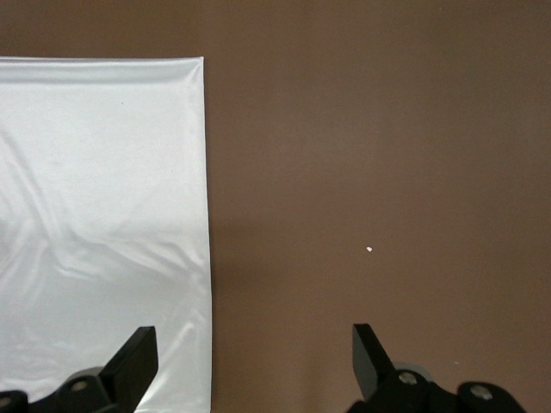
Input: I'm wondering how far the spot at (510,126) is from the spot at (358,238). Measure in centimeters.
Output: 35.7 cm
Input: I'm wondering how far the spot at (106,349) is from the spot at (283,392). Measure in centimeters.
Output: 35.9 cm
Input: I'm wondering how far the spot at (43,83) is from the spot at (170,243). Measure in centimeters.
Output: 36.9 cm
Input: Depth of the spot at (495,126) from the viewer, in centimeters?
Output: 62.5 cm
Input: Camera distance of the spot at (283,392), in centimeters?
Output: 66.2 cm
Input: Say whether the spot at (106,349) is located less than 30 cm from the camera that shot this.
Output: No
